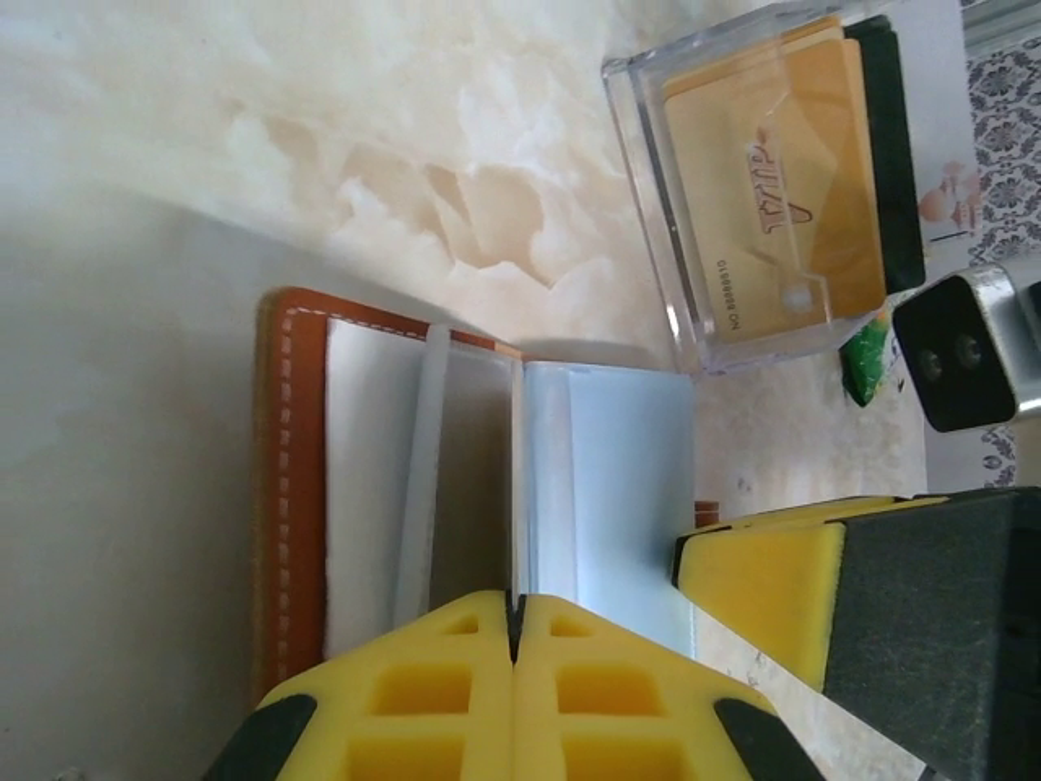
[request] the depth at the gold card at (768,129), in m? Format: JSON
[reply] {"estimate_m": 0.201}
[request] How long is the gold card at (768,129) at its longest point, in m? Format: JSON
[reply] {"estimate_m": 0.089}
